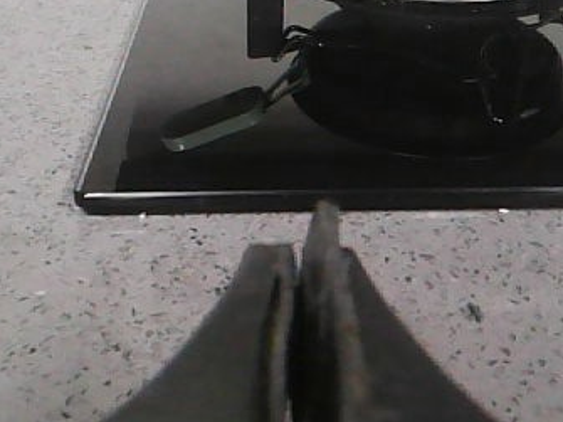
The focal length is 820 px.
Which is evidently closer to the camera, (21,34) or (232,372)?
(232,372)

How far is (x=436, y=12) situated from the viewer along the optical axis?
1.184 feet

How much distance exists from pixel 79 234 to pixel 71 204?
0.64 inches

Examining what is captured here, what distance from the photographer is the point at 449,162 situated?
260mm

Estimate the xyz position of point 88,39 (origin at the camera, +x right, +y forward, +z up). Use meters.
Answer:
(-0.083, 0.352, 0.074)

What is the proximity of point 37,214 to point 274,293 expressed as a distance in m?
0.156

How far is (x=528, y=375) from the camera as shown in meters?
0.192

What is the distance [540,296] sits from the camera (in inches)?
8.41

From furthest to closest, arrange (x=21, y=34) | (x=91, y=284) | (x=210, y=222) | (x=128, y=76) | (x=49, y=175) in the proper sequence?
(x=21, y=34) > (x=128, y=76) > (x=49, y=175) > (x=210, y=222) > (x=91, y=284)

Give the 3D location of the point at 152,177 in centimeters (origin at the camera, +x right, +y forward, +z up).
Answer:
(-4.0, 25.5, 1.0)

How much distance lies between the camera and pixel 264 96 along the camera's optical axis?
298 mm

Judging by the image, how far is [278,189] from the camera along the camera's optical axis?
0.817ft

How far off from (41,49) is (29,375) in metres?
0.187

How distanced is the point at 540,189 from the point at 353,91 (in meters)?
0.083

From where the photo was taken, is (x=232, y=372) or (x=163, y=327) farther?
(x=163, y=327)

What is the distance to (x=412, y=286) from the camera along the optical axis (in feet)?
0.712

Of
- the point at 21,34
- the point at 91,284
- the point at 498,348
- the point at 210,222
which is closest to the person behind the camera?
the point at 498,348

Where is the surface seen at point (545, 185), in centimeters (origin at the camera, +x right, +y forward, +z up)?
(8.0, 24.9, 0.8)

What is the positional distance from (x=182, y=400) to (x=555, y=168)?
0.670ft

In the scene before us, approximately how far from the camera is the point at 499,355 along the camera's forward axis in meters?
0.197

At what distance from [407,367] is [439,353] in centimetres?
11.3

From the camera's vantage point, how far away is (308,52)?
32.9cm
